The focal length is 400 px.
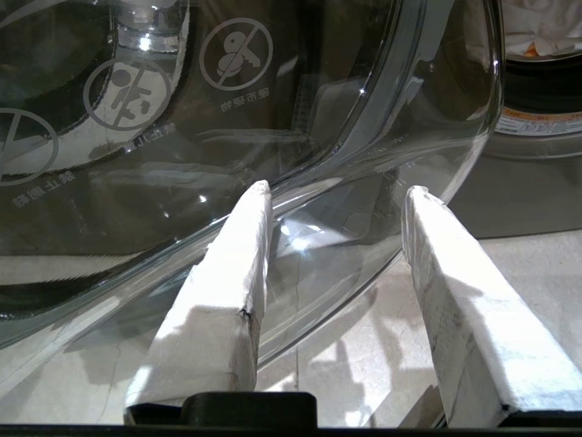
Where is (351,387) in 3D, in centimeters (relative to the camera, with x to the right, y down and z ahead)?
(10.6, 29.7, 69.0)

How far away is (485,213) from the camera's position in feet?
2.363

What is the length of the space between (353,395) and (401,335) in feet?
0.459

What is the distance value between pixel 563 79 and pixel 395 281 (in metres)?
0.435

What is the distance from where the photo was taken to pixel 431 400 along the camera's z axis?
2.203ft

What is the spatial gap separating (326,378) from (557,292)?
493 millimetres

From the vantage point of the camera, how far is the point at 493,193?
2.169 feet

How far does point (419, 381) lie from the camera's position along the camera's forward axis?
2.264ft

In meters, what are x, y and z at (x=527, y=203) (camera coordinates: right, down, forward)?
(0.425, -0.027, 0.701)

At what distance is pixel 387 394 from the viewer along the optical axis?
68.2 cm

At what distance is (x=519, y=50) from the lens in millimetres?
575

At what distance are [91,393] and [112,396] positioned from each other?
0.127 feet

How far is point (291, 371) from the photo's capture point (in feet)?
2.320

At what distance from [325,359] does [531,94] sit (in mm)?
535

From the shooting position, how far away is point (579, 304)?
0.761m

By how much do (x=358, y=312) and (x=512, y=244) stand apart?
14.56 inches

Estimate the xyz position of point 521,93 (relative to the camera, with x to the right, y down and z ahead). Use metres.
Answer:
(0.322, -0.174, 0.545)

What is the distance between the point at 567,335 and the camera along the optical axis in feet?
2.387
